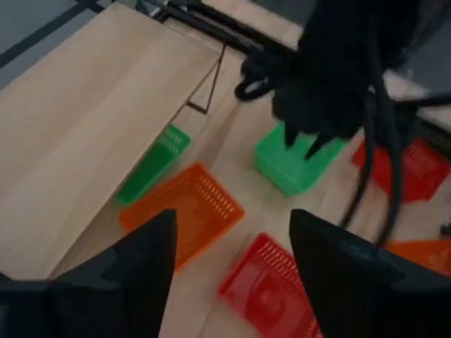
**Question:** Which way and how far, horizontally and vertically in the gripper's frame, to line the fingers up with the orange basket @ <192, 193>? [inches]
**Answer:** Go 1.6 in to the left and 6.1 in down.

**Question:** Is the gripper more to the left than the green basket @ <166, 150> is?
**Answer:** Nope

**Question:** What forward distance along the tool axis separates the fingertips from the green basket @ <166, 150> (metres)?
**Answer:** About 0.403 m, forward only.

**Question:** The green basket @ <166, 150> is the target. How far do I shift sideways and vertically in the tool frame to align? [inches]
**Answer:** In the gripper's own frame, pointing the fingers straight at the green basket @ <166, 150> calls for a shift of 3.3 in to the left and 3.5 in down.

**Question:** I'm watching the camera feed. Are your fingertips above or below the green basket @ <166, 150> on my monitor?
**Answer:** In the photo, the fingertips are below the green basket @ <166, 150>.

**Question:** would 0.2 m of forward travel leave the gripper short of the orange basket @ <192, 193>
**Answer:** Yep

